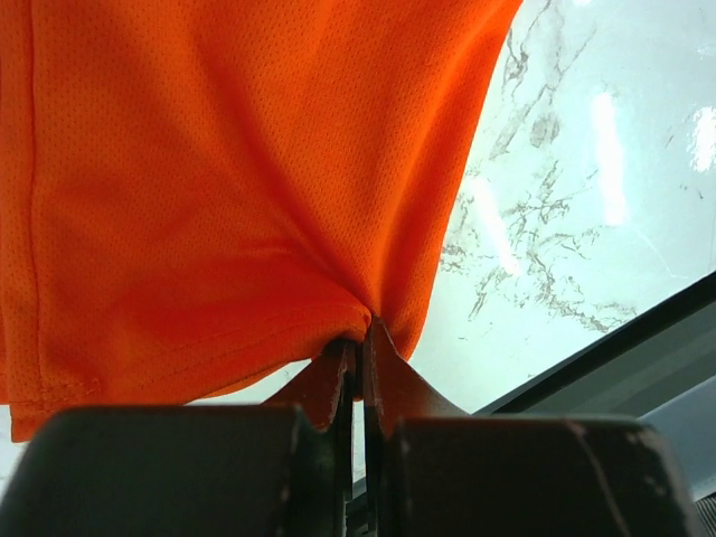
- Camera-to-point at (349, 159) range? [cm]
= 13.1
- Please report the distance between the lens and the point at (185, 312). [cm]
= 14.3
- Estimate the distance between the camera and the point at (690, 158). [cm]
= 19.8
- What's nearer the camera in this picture, the point at (473, 490) or the point at (135, 356)?
= point at (473, 490)
- Report the depth value at the point at (655, 184). [cm]
= 20.1
- What depth does the camera see the point at (501, 57) at? [cm]
= 14.2
